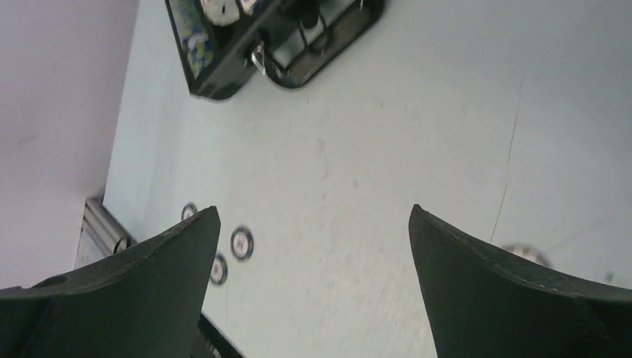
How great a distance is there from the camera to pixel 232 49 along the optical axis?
13.58 inches

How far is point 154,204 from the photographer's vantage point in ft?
1.806

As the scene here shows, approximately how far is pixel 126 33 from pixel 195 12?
1.281ft

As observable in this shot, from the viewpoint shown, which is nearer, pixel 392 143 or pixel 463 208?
pixel 463 208

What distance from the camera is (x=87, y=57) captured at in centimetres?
65.2

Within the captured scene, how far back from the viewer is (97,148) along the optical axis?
0.722 metres

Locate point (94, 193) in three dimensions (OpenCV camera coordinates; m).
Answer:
(-0.493, 0.032, 0.750)

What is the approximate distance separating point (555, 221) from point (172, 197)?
0.478 metres

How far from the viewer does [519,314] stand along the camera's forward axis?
69 millimetres

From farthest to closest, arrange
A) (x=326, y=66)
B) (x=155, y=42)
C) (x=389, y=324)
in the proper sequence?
(x=155, y=42), (x=326, y=66), (x=389, y=324)

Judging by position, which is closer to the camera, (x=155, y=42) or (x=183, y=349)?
(x=183, y=349)

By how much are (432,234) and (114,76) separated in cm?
77.6

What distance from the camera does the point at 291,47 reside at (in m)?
0.352

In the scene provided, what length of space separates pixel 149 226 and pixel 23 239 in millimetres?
339

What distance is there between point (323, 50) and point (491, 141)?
6.58 inches

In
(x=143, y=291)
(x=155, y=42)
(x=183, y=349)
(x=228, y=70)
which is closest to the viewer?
(x=143, y=291)

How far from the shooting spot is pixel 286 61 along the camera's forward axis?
0.354 m

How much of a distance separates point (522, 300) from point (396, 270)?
222 mm

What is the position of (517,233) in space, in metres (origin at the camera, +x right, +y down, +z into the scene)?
(0.136, 0.037, 0.229)

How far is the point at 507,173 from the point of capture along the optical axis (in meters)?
0.233

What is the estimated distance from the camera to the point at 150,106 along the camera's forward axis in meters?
0.570

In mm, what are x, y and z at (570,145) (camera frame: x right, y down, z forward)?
(160, -21, 211)
